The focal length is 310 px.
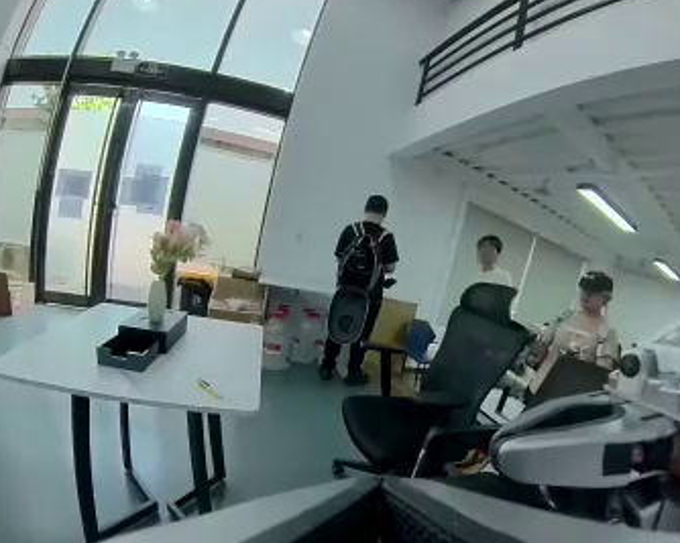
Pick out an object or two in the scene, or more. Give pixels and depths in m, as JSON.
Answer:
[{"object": "box", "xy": [137, 344], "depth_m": 0.809}]

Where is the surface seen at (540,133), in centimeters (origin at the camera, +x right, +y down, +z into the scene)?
(175.1, -133.0, 239.7)

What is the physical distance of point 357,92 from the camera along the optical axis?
342.0 cm

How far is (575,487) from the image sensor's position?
10.7 centimetres

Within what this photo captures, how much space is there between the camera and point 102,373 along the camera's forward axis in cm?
64.3

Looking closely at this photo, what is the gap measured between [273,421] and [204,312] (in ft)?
5.657

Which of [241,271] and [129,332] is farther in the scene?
[241,271]

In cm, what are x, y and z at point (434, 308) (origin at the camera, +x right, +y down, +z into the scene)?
(125.9, 47.1, 395.0)

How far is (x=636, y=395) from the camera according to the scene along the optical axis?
132 millimetres

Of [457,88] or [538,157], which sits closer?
[457,88]

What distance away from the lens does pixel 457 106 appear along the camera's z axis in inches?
94.87

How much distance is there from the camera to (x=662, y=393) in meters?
0.112

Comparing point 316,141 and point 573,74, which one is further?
point 316,141

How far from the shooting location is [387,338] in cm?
361.1

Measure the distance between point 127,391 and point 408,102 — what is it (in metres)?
3.949

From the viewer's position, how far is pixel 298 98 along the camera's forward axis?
10.898ft

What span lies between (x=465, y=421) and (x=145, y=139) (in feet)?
12.934

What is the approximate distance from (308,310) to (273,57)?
293.6cm
